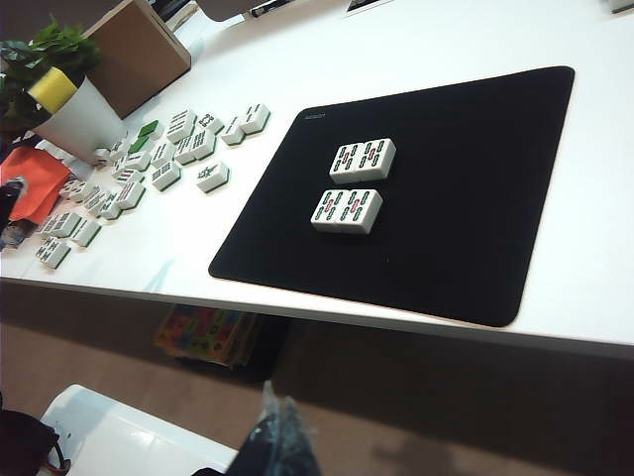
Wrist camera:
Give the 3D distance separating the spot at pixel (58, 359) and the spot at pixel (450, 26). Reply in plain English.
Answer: Around 228.3 centimeters.
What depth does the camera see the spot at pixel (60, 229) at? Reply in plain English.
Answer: It's 81.9 centimeters away.
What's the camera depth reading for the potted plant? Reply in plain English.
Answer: Roughly 91.7 centimeters.
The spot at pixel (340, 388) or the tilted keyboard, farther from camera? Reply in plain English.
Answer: This photo doesn't show any tilted keyboard.
